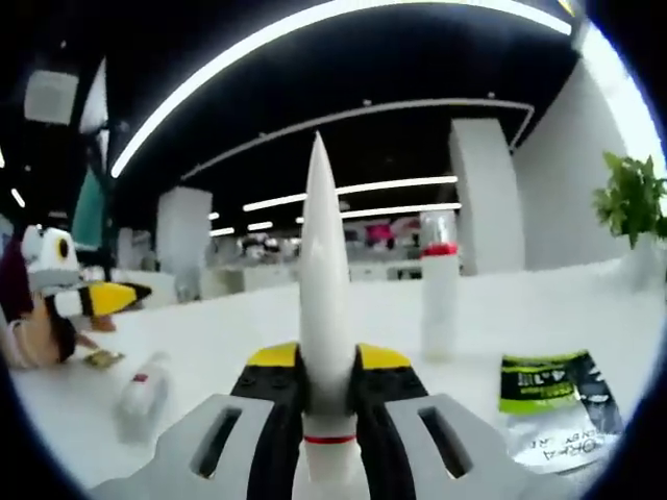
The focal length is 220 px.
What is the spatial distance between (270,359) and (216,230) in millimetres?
5643

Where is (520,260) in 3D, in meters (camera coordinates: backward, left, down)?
(-1.902, -2.222, 0.134)

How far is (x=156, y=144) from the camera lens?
2654 mm

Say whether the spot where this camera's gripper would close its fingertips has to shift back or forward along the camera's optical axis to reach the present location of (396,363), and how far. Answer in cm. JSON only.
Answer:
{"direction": "back", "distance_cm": 4.3}

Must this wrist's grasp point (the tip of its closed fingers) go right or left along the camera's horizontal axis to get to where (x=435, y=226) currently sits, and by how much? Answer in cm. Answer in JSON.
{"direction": "right", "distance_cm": 10.0}

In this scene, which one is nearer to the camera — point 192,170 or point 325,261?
point 325,261

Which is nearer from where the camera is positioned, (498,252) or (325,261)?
(325,261)

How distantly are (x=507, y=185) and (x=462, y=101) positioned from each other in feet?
3.742

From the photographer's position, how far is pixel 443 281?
0.674ft

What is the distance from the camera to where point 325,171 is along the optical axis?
10.8 cm

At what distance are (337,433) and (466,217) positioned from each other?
9.773 feet

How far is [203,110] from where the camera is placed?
2244mm

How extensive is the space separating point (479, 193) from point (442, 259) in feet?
8.558

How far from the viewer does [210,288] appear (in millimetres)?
3375

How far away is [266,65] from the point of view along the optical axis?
66.62 inches

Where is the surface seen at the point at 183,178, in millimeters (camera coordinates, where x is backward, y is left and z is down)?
(-3808, 3187, -1529)

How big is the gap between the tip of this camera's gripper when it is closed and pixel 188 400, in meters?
0.165

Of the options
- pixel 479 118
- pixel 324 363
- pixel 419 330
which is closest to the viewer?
pixel 324 363

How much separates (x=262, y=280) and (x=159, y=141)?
308.1cm

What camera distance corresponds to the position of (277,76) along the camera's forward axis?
1.892m

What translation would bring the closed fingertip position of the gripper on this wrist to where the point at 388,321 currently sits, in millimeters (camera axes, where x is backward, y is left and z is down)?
(-260, -93, 78)

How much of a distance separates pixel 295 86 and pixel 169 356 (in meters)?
2.800

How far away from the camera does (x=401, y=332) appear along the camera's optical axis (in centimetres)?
32.1

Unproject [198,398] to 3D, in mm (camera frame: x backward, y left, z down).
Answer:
(-142, 124, 138)

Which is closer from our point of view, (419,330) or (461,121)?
(419,330)

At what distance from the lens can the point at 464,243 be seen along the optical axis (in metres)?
2.642

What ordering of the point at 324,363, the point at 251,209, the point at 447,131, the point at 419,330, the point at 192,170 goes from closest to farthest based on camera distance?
the point at 324,363 < the point at 419,330 < the point at 447,131 < the point at 192,170 < the point at 251,209
